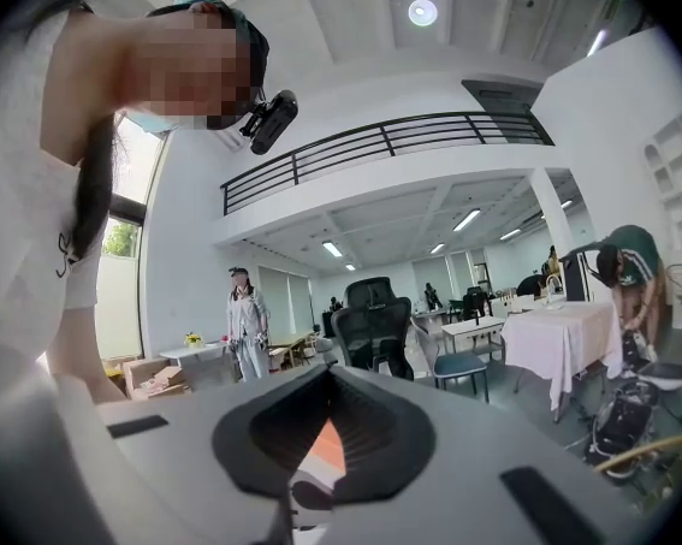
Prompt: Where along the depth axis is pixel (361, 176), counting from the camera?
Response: ~229 cm.

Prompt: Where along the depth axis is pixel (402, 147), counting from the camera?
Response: ~240 cm.

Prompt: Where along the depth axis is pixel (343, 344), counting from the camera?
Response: ~104 cm.

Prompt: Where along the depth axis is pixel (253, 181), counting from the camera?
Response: ~292 cm.

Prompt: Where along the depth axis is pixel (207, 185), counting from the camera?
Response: ~267 cm.

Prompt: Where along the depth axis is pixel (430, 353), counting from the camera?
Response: ~110 cm.

